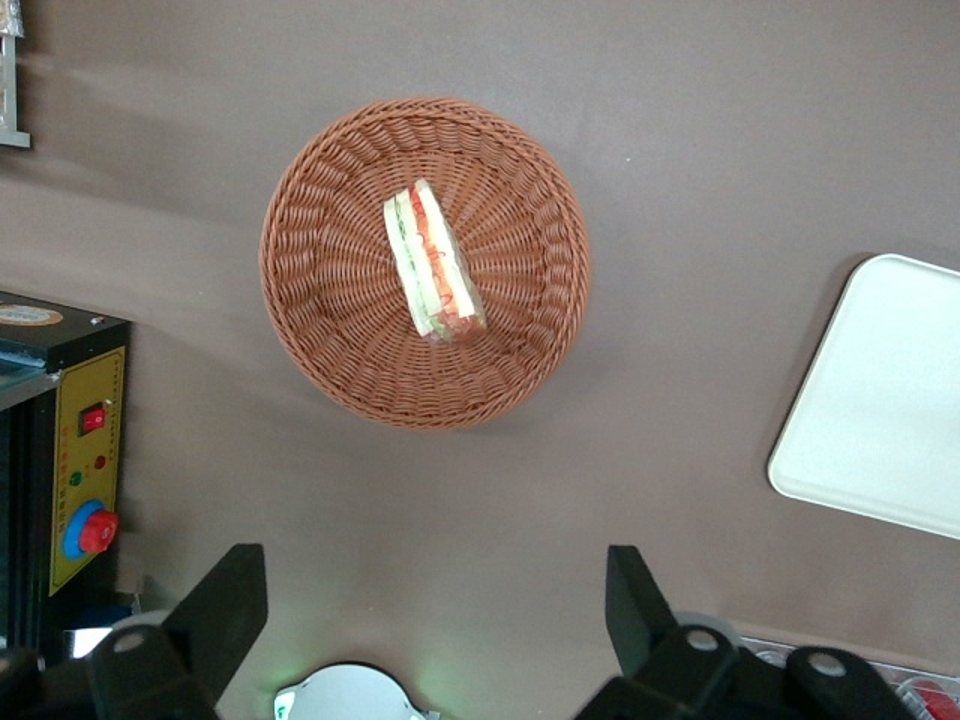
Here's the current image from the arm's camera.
Which vertical line of a 3x3 composition grid lies farther from the red button at (x=101, y=462): right or left?
Answer: right
If I'm looking into the lens and want the red button at (x=101, y=462) moved next to the sandwich at (x=432, y=269), do I move it to my left or right?
Answer: left
Which side of the photo, bottom or top, should a crop start from so that the sandwich at (x=432, y=269) disappears before the red button at (x=101, y=462)?
Answer: top
